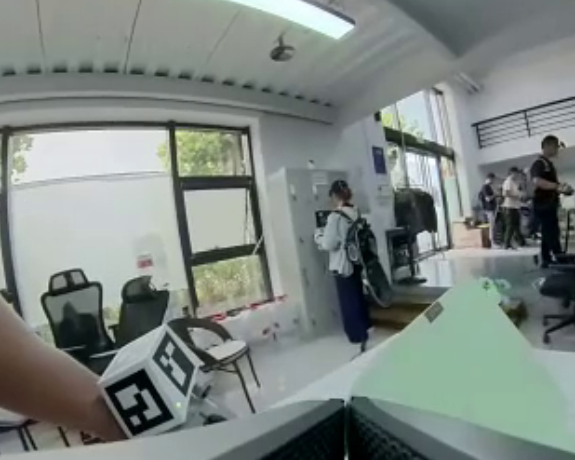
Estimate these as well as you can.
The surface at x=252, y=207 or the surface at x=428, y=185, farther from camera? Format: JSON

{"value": "surface at x=428, y=185"}

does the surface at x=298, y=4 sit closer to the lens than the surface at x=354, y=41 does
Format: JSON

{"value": true}

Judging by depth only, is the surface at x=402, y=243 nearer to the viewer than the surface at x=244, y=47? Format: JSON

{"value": false}

